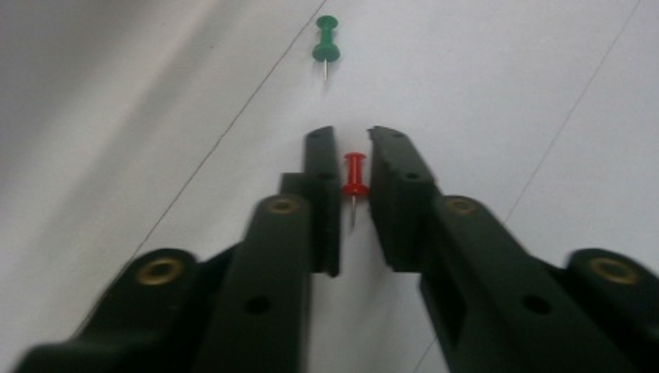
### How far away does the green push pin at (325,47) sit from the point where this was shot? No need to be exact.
Maybe 11 centimeters.

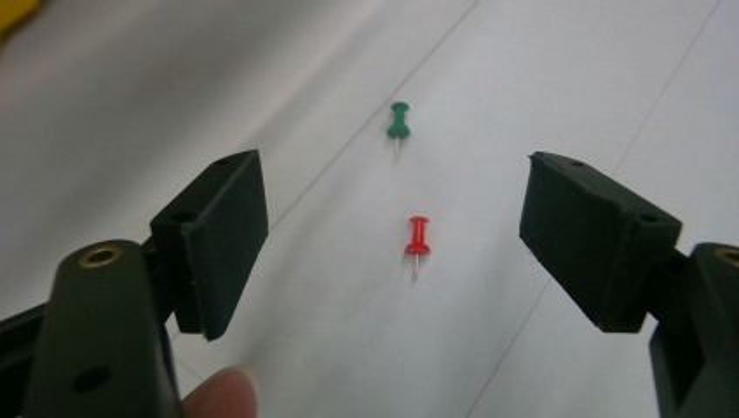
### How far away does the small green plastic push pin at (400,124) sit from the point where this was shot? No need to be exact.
Maybe 15 centimeters.

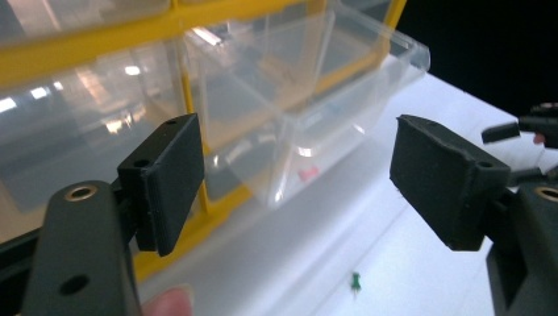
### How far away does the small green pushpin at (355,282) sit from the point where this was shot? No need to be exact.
Maybe 27 centimeters.

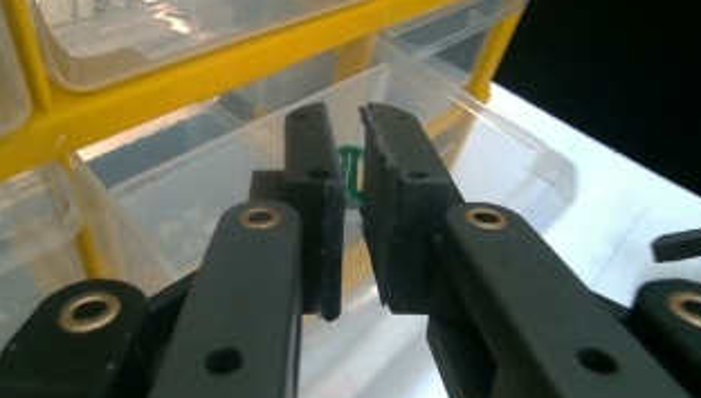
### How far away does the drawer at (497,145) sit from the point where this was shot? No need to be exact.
Maybe 17 centimeters.

